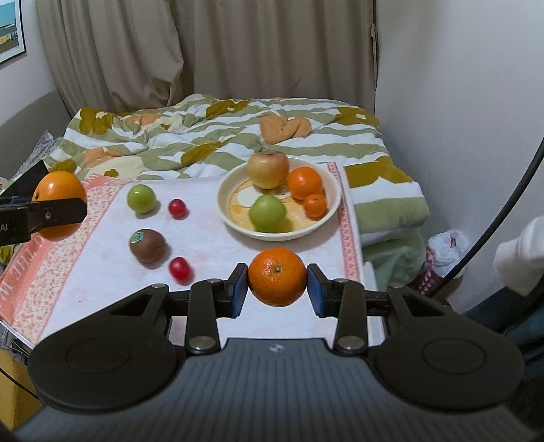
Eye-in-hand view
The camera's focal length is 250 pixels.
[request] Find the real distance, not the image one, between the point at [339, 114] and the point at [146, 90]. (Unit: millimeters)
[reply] 1147 mm
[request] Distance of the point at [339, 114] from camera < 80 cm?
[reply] no
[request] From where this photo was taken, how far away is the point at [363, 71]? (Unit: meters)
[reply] 1.235 m
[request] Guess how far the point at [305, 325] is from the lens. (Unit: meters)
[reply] 0.274 m
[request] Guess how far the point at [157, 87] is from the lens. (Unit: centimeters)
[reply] 130.2 cm
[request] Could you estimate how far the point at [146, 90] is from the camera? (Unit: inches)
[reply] 50.8 in
